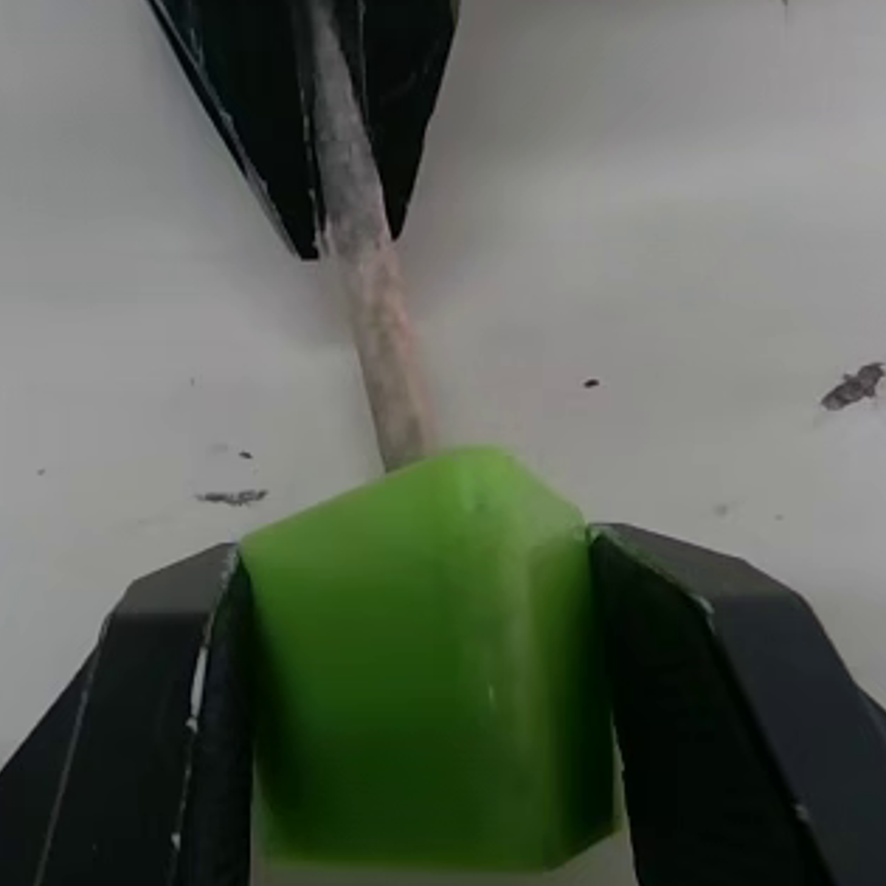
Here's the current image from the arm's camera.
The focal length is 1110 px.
> Determine the physical width of the light green block.
About 27 millimeters.
> Tell me the distance between the camera and the light green block.
The light green block sits about 80 millimeters away.
